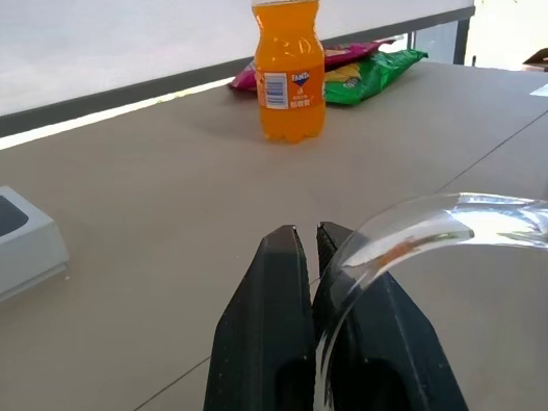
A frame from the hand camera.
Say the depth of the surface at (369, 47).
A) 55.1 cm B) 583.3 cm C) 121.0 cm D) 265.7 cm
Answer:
A
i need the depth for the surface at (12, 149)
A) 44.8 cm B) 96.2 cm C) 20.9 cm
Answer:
A
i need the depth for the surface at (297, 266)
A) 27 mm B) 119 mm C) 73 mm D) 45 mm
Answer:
C
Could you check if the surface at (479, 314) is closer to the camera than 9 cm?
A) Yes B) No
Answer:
B
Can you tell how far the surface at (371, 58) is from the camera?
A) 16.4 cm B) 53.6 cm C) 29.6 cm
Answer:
B
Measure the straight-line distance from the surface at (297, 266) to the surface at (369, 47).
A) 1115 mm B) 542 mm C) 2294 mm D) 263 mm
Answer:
B
